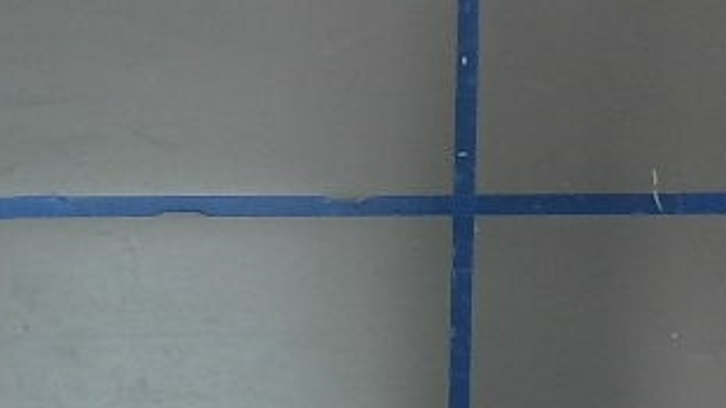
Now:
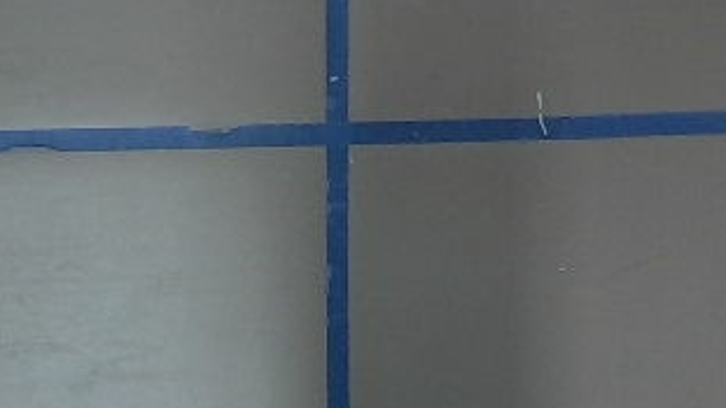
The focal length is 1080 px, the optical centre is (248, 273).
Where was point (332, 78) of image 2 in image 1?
[460, 154]
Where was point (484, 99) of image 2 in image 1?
[602, 175]
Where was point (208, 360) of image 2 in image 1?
out of view
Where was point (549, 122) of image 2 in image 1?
[663, 198]
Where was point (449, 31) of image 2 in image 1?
[570, 113]
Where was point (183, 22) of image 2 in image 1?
[324, 101]
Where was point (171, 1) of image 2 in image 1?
[314, 82]
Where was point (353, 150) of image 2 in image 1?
[478, 220]
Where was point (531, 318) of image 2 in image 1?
[643, 380]
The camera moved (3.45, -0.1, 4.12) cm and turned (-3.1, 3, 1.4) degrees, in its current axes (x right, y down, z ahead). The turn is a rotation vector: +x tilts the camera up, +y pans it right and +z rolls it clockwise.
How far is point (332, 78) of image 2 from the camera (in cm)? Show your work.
In image 1: (460, 154)
Lens distortion: small
Corrected for the turn = (460, 154) rotated by (3.1, -3, -1.4) degrees = (400, 91)
Parallax in x = 400 - 332 = 68 px
Pixels from centre = 400 - 248 = 152 px
Depth = (focal length * move right - pixels from centre * move ahead) / parallax = (1080 * 3.45 - 152 * 4.12) / 68 = (3726 - 626.24) / 68 = 3099.76 / 68 = 45.6 cm
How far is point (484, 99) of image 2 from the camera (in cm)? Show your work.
In image 1: (602, 175)
Lens distortion: small
Corrected for the turn = (602, 175) rotated by (3.1, -3, -1.4) degrees = (539, 110)
Parallax in x = 539 - 484 = 55 px
Pixels from centre = 539 - 248 = 291 px
Depth = (focal length * move right - pixels from centre * move ahead) / parallax = (1080 * 3.45 - 291 * 4.12) / 55 = (3726 - 1198.92) / 55 = 2527.08 / 55 = 45.9 cm
